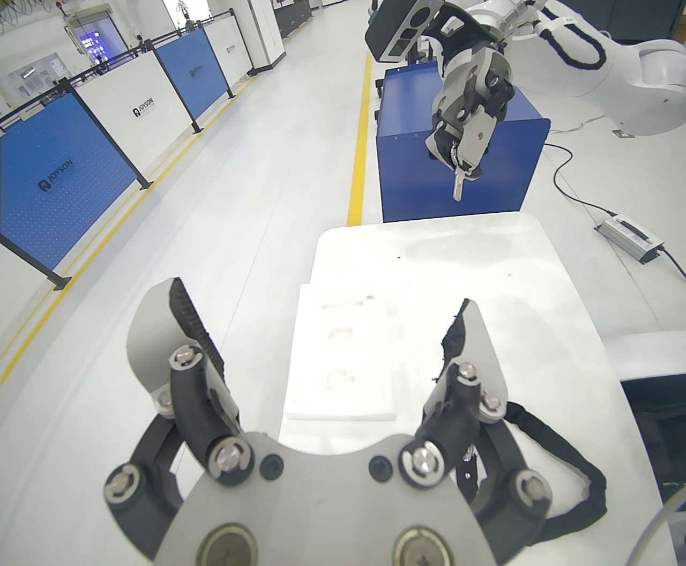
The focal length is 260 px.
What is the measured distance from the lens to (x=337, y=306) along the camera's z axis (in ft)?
1.938

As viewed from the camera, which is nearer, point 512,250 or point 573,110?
point 512,250

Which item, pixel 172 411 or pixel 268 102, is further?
pixel 268 102

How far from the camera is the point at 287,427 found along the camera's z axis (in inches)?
19.02

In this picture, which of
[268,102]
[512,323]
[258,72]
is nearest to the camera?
[512,323]

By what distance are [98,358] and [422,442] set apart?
2046 mm

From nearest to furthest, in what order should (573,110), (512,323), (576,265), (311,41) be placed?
(512,323) < (576,265) < (573,110) < (311,41)

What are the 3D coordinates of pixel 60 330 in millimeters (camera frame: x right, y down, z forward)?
(-1938, 309, 1731)

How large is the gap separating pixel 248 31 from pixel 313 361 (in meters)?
6.815

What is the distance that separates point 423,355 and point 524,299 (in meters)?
0.252

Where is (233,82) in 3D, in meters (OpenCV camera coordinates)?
(-1.766, -3.837, 4.603)

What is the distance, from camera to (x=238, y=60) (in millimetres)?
4728

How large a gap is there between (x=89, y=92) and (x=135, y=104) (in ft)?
1.809

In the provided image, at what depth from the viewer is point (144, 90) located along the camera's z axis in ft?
9.373

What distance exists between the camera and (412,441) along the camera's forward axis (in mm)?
62

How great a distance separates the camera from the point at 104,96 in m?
2.406

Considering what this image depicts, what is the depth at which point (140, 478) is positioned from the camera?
0.211 ft

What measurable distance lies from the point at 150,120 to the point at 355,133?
99.79 inches

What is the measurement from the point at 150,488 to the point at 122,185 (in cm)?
357.0

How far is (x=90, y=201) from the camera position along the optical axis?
92.13 inches

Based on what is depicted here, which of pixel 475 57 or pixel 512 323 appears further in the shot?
pixel 512 323

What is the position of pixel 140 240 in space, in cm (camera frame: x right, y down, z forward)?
(-165.5, -41.2, 220.3)

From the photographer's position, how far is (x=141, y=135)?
287.8 cm
